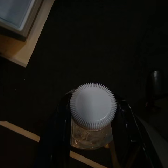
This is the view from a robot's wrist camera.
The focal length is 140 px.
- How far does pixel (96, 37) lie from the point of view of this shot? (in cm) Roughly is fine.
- 61 cm
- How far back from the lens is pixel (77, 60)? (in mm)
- 608 mm
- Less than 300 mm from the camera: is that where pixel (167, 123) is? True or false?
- False
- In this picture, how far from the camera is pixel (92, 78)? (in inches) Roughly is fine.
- 24 in
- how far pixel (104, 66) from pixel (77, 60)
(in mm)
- 122 mm
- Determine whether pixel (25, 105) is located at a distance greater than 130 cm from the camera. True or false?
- False
